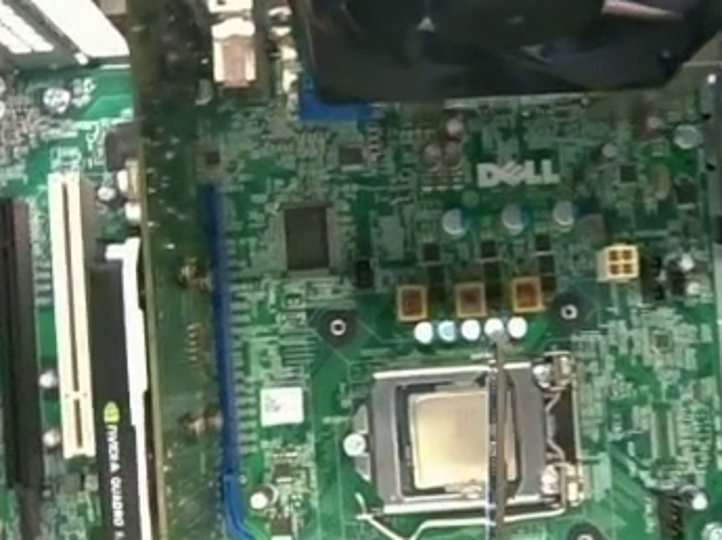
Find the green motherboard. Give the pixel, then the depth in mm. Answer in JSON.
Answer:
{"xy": [325, 302], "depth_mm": 270}

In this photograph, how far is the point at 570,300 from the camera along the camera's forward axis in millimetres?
267

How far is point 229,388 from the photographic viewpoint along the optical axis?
0.261 meters

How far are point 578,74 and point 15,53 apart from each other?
0.170 meters

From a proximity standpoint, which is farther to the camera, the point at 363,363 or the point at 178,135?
the point at 363,363

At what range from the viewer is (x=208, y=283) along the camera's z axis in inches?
9.73

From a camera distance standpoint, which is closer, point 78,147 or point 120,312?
point 120,312

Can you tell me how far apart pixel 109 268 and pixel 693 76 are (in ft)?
0.635

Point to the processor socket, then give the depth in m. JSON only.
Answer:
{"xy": [453, 442], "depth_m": 0.257}

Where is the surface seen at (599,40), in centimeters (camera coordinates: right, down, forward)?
(6.1, -5.8, 21.1)

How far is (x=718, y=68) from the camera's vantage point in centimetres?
27.5

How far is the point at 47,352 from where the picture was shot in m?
0.265

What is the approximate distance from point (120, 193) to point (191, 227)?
0.043 m

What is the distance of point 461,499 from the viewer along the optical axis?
25.6cm

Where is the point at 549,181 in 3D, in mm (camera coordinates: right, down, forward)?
(62, -29, 272)

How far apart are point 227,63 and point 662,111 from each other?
0.140m

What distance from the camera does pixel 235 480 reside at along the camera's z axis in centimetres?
25.4

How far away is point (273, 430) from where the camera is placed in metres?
0.266

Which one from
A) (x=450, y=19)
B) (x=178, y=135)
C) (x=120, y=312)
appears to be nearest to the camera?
(x=450, y=19)
